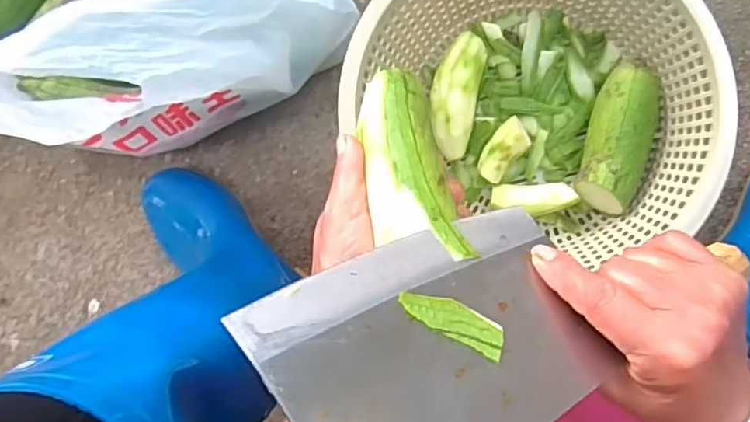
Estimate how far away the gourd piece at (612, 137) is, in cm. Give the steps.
Opposite edges: (640, 64), (599, 211)
Real span ≈ 14.6 cm
Span in pixels = √((640 − 599)² + (211 − 64)²) = 153 px
Focal length ≈ 580 px
Depth = focal length × real span / span in pixels = 580 × 14.6 / 153 = 55.3 cm
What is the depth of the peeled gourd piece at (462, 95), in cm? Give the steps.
Opposite edges: (470, 30), (444, 157)
Real span ≈ 12.8 cm
Span in pixels = √((470 − 444)² + (157 − 30)²) = 130 px
Depth = focal length × real span / span in pixels = 580 × 12.8 / 130 = 57.1 cm
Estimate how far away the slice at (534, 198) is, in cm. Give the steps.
Opposite edges: (489, 201), (580, 199)
Real span ≈ 8.8 cm
Span in pixels = √((580 − 489)² + (201 − 199)²) = 91 px
Depth = focal length × real span / span in pixels = 580 × 8.8 / 91 = 56.1 cm
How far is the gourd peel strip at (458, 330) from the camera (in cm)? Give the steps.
Opposite edges: (400, 294), (503, 347)
Real span ≈ 4.9 cm
Span in pixels = √((503 − 400)² + (347 − 294)²) = 116 px
Depth = focal length × real span / span in pixels = 580 × 4.9 / 116 = 24.5 cm
